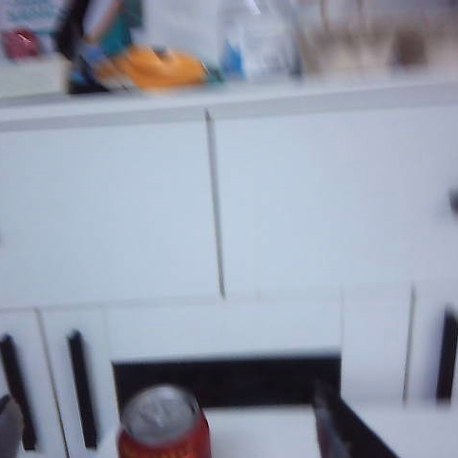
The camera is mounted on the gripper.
Wrist-cam up/down from the gripper's centerline toward the red metal can at <165, 425>	down
the red metal can at <165, 425> z-depth (millimeters)	297
